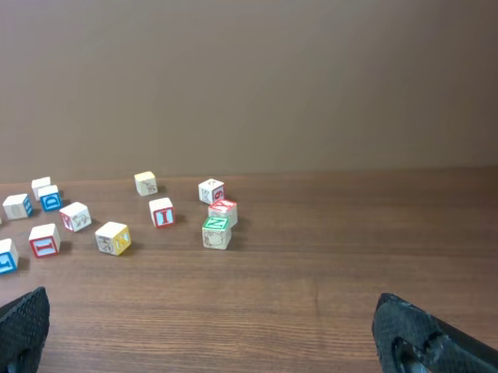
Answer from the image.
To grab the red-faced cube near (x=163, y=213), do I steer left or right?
Left.
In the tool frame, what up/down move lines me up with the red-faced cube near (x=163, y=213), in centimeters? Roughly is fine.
Down by 16cm.
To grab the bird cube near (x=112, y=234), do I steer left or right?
Left.
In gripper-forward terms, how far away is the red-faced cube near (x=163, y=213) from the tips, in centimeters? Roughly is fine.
About 35cm.
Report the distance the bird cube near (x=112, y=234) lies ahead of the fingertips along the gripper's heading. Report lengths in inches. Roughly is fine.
About 11in.
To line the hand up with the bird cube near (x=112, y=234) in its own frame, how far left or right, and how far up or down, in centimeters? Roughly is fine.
Left by 13cm / down by 16cm.
